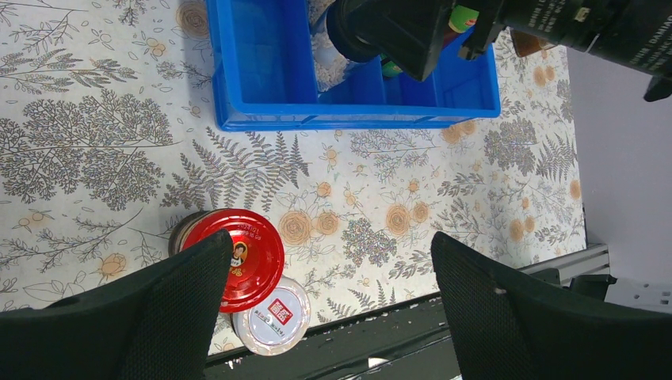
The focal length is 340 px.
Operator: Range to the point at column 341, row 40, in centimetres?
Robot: That's 30.1cm.
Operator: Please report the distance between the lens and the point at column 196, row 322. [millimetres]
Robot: It's roughly 109mm from the lens.
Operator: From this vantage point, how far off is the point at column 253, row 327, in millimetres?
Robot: It's 257mm away.
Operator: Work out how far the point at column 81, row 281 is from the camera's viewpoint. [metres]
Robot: Its depth is about 0.283m.
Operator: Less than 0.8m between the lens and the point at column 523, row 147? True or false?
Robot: True.
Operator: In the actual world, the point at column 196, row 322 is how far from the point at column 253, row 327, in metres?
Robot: Estimated: 0.160m.
